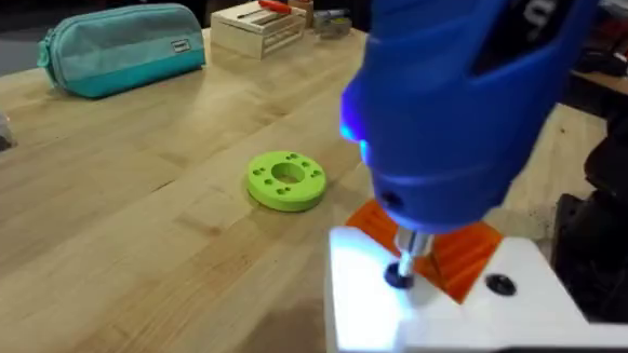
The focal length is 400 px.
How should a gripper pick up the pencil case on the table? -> Grip it gently around its middle, since it looks soft and could be squashed.
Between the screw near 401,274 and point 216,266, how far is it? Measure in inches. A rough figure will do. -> 11
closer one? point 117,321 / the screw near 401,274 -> screw near 401,274
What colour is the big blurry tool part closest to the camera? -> Blue
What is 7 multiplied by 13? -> Seven multiplied by 13 is 91.
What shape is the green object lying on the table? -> It is a thick, flat ring with a round hole in the middle and smaller holes around it.
